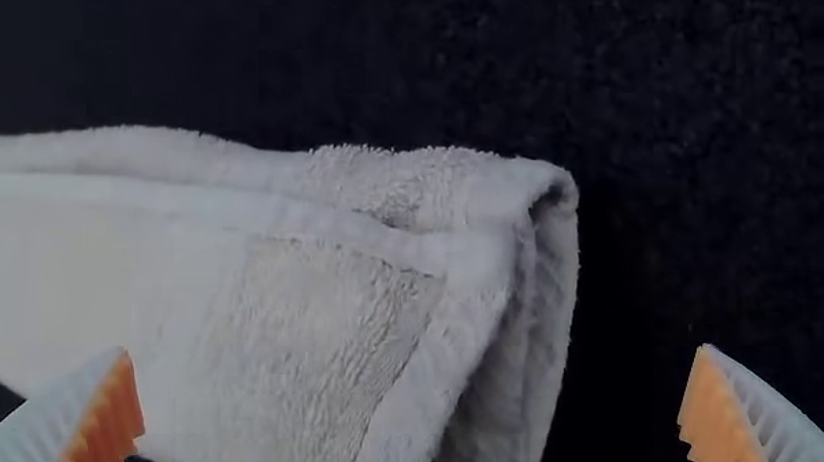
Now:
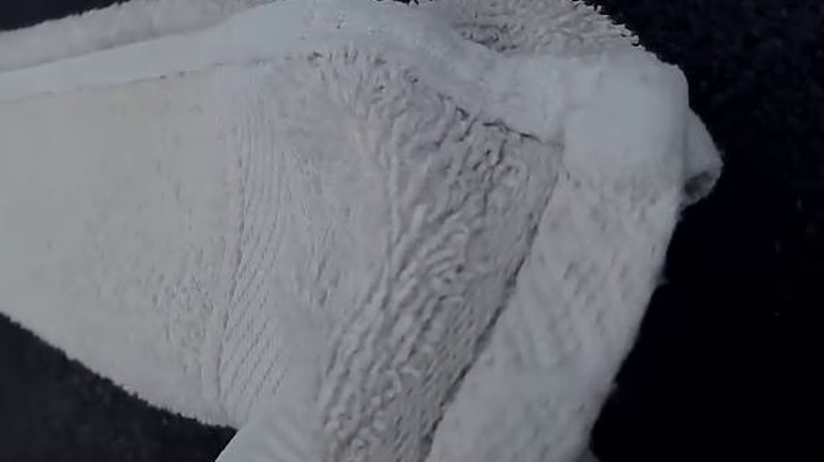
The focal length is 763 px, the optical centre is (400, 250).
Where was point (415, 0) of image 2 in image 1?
[312, 150]
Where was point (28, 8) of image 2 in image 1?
[11, 114]
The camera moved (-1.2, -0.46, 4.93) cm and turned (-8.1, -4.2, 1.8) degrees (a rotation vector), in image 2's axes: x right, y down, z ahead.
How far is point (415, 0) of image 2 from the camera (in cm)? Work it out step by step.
Same point in image 1: (312, 150)
Lens distortion: too large to triangulate
Depth by eye: about 13.3 cm
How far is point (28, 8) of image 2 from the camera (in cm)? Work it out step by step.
Same point in image 1: (11, 114)
Lens distortion: too large to triangulate
Depth by eye: about 23.3 cm
